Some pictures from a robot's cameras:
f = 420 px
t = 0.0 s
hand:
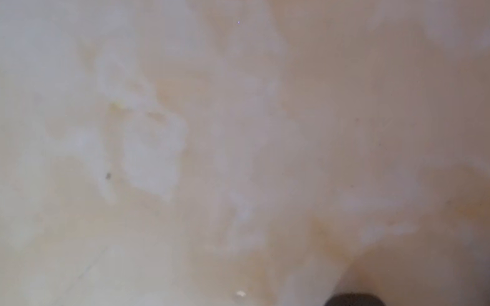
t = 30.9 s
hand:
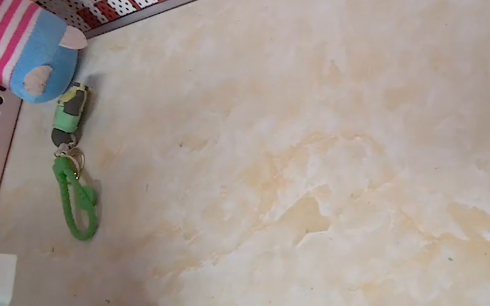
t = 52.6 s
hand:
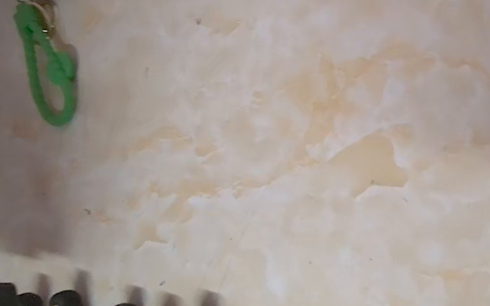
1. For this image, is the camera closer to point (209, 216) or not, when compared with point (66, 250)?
yes
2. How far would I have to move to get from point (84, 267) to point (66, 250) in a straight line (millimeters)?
around 21 mm
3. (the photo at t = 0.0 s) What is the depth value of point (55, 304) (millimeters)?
around 105 mm
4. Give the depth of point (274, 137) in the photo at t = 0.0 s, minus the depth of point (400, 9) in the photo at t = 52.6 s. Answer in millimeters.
-125 mm
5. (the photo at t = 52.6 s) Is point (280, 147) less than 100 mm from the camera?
no
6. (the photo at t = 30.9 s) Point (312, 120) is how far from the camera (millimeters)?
around 311 mm
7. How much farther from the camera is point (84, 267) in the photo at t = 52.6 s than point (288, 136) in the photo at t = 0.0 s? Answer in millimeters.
223 mm
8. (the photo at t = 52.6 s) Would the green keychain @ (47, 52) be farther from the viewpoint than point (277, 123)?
yes
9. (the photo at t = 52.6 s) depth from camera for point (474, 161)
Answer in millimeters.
around 180 mm
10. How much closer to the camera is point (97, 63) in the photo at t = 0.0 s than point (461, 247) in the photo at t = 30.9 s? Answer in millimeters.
116 mm
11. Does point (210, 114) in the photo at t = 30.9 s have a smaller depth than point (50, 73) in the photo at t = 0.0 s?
no
